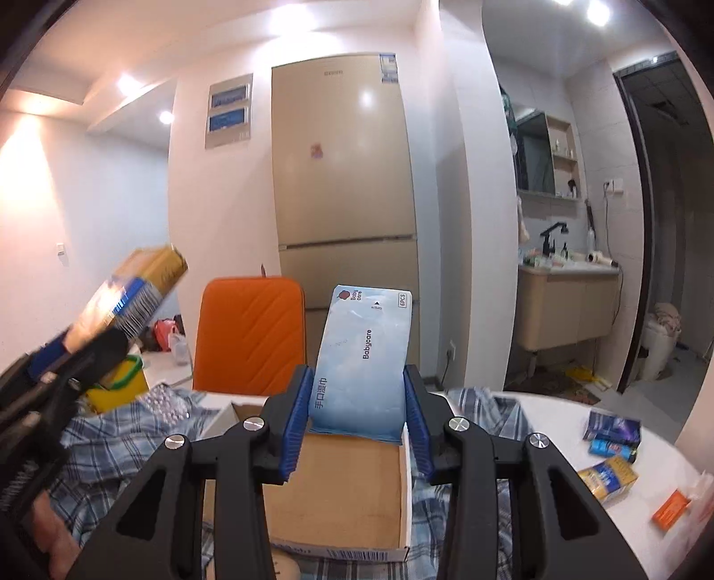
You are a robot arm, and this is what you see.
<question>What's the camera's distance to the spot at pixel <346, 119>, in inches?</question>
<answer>34.6 in.</answer>
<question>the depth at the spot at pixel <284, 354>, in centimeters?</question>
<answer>58.2 cm.</answer>
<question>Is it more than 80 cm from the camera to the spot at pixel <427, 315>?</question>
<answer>Yes.</answer>
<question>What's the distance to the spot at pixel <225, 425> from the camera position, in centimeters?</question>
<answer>31.4 cm.</answer>
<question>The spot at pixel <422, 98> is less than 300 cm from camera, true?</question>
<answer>Yes.</answer>
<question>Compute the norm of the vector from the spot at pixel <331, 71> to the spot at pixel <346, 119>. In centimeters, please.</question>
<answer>25.2 cm.</answer>
